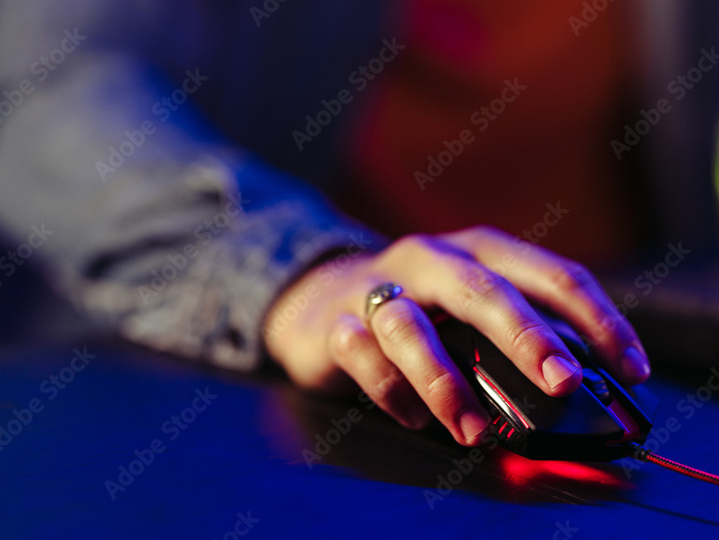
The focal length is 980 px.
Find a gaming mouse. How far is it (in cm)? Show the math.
Pixel: (548, 415)
Edges: (437, 331), (642, 440)
Size in pixels = sqrt((642 - 437)^2 + (440 - 331)^2) = 232 px
True size ≈ 9.5 cm
Depth = focal length * true size / size in pixels = 980 * 9.5 / 232 = 40.1 cm
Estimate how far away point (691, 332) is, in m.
0.510
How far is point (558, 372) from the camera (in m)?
0.399
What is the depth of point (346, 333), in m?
0.469
